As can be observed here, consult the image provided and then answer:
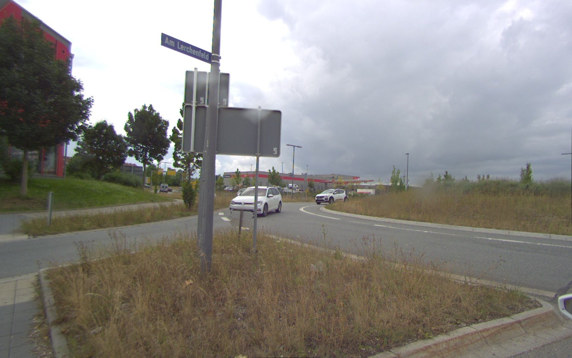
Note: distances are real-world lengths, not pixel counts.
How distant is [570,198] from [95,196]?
78.8 feet

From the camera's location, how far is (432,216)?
1207 cm

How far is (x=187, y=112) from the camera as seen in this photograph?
18.5ft

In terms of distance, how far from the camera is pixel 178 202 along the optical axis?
1758 cm

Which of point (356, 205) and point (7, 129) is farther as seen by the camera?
point (356, 205)

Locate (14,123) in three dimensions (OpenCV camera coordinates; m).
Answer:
(-11.32, -2.31, 12.14)

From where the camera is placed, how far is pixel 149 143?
86.2ft

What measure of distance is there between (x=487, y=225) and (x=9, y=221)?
620 inches

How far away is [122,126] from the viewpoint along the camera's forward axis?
25.9 meters

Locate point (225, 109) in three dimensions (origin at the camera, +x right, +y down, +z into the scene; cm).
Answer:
(-121, -134, 570)

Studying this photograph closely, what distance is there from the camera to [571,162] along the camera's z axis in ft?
120

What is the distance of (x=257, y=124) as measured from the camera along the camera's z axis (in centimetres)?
575

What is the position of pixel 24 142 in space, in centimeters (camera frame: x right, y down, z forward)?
(-1214, -170, 1351)

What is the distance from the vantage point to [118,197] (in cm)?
1871

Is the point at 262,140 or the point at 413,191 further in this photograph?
the point at 413,191

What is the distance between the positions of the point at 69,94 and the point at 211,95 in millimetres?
13670

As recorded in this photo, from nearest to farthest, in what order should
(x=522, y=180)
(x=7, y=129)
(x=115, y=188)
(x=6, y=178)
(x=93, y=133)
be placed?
1. (x=7, y=129)
2. (x=6, y=178)
3. (x=522, y=180)
4. (x=115, y=188)
5. (x=93, y=133)

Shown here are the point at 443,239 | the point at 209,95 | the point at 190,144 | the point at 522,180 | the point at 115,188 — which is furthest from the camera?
the point at 115,188

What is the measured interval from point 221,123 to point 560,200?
14762 millimetres

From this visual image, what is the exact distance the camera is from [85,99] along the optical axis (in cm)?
1549

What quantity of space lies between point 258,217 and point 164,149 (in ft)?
64.9

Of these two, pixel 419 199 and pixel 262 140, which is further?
pixel 419 199

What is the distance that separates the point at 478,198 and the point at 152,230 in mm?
14378
